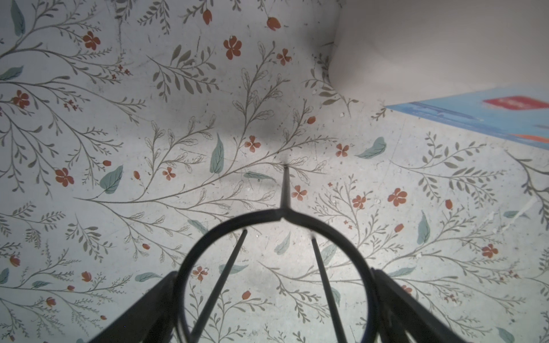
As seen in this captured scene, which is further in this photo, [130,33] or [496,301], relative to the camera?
[496,301]

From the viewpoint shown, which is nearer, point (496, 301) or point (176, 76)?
point (176, 76)

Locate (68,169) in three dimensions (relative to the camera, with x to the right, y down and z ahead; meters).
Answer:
(-0.206, -0.002, 0.192)

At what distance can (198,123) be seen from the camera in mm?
179

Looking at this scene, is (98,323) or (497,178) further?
(98,323)

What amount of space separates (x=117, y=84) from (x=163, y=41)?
5.7cm

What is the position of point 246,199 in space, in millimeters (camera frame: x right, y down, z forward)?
(-28, 25, 189)

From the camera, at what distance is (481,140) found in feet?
0.56

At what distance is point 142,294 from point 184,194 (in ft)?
0.40

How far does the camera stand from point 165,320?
0.270ft

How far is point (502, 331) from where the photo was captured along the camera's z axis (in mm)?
200

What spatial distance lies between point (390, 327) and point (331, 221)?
11.0 centimetres

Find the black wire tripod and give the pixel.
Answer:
(277, 214)

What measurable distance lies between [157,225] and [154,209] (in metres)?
0.02

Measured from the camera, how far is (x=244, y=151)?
18.2cm

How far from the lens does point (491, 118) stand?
0.338 ft

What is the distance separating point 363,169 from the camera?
0.18 metres

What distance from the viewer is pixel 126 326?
0.06 meters
